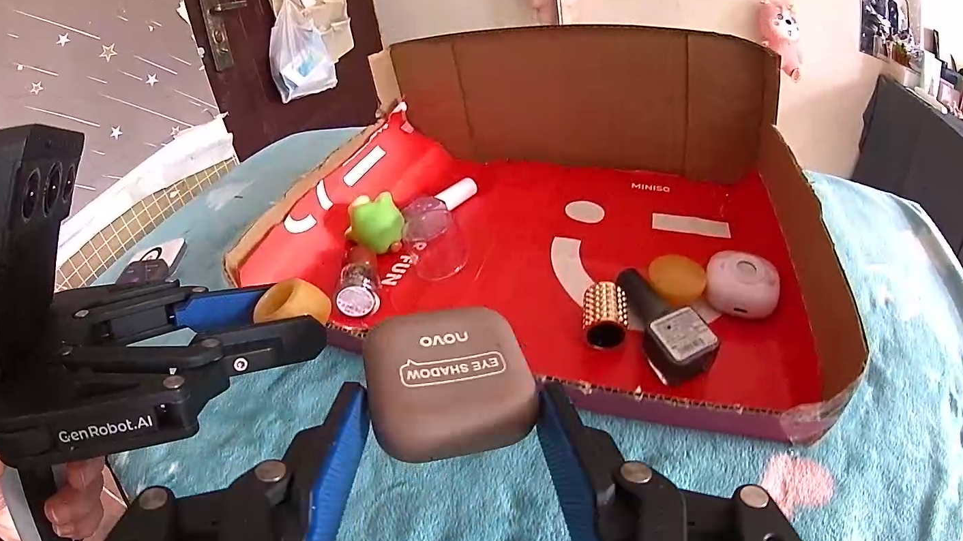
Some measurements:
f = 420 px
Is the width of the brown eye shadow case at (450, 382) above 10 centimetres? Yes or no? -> no
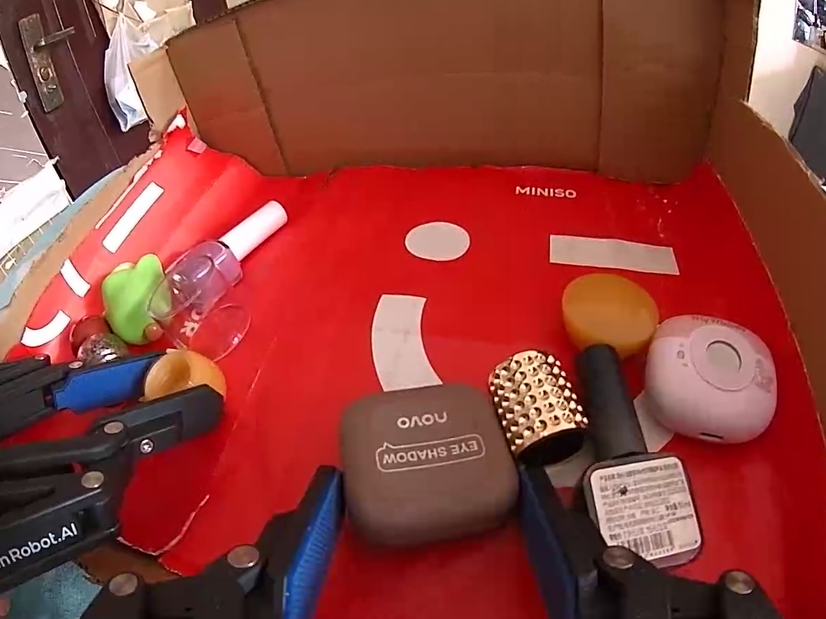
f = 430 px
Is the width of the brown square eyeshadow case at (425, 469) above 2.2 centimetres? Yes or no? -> yes
